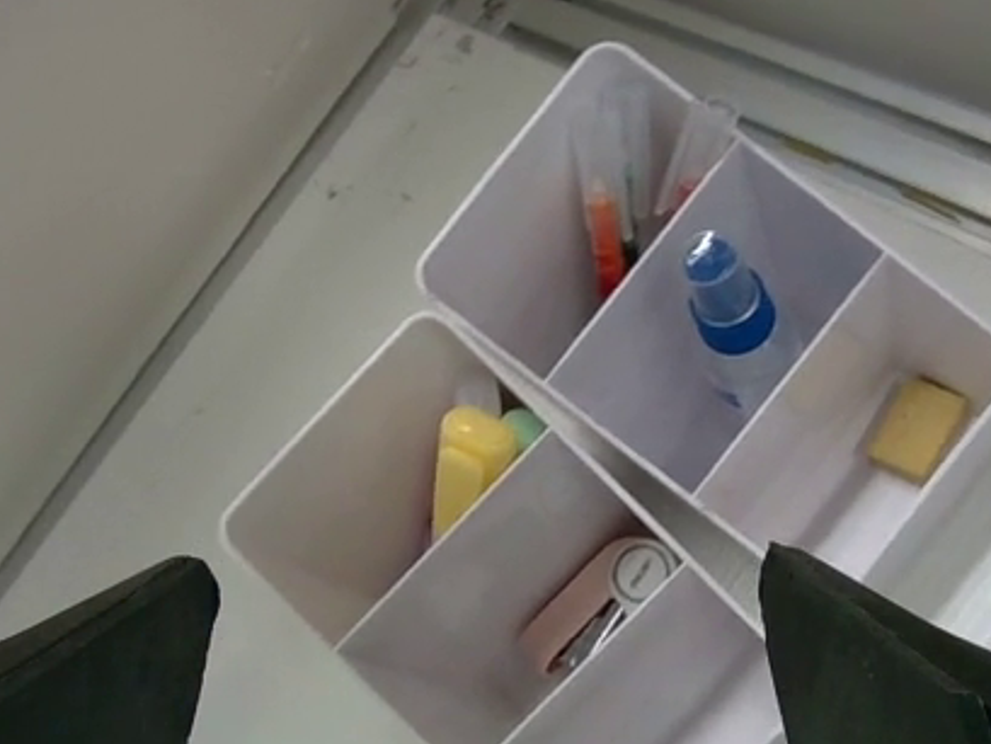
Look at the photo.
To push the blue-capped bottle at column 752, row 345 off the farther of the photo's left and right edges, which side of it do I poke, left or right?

Right

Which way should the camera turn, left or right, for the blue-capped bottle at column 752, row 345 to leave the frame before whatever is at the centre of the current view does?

Left

